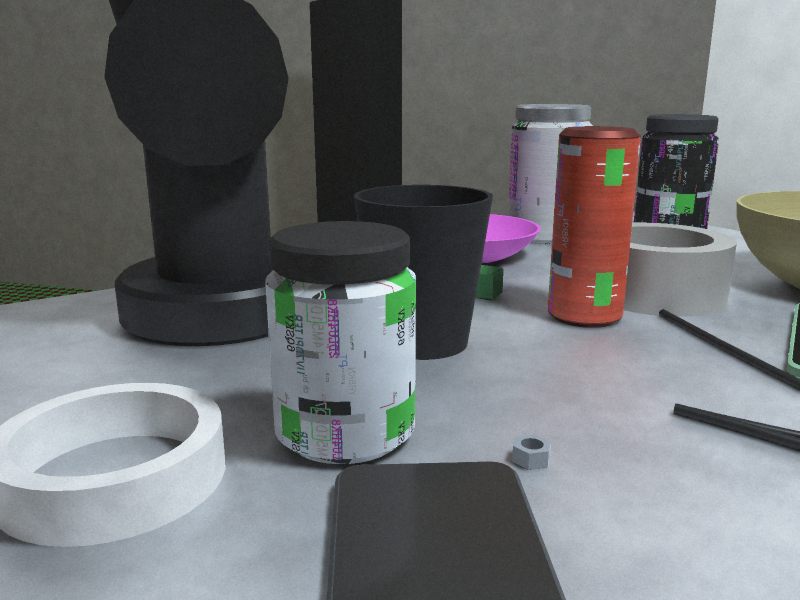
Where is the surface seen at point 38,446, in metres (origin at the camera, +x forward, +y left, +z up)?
(0.317, 0.162, -0.066)

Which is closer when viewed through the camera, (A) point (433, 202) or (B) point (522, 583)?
(B) point (522, 583)

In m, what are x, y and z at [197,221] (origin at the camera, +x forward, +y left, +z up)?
(0.461, 0.132, 0.051)

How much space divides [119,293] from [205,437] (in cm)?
21.7

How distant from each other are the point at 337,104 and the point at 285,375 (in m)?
1.87

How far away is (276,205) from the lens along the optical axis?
3338 millimetres

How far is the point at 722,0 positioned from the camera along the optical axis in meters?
0.91

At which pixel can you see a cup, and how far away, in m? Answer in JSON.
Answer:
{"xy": [436, 255], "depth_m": 0.410}

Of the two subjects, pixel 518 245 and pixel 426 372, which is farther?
pixel 518 245

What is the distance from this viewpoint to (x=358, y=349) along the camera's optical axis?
0.30m

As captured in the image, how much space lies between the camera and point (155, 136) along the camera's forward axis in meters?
0.42

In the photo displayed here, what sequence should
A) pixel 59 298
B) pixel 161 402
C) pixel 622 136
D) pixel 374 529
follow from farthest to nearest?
pixel 59 298, pixel 622 136, pixel 161 402, pixel 374 529

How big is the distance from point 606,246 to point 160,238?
0.982ft

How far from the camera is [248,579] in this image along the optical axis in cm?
24.8

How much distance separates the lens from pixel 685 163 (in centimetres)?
63.7

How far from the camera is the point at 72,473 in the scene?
31.4 centimetres

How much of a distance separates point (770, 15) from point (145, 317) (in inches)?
32.17

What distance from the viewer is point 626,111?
9.270 ft
